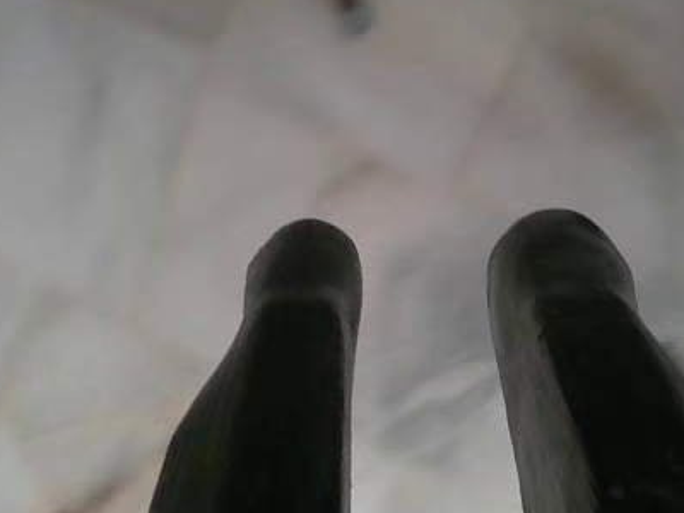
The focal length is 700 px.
1. Tell me the distance from the camera to pixel (28, 454). I need it in meters. Format: JSON
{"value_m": 0.645}
2. How far is pixel (324, 165) from where the picture was taken (meters)? Format: JSON
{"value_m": 0.567}
3. How far away from the viewer does pixel (412, 406) sit (meters)? Format: JSON
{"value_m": 0.566}
4. Between pixel (394, 406) and pixel (76, 257), what's the distance (meters)? Format: JSON
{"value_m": 0.307}
5. Need depth of pixel (508, 161) from the camera. I need it in meters. Format: JSON
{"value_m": 0.534}
6. Find the depth of pixel (394, 406). I need it in meters. Format: JSON
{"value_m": 0.570}
7. Camera-to-pixel (117, 176) range (meters)? Format: JSON
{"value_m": 0.620}
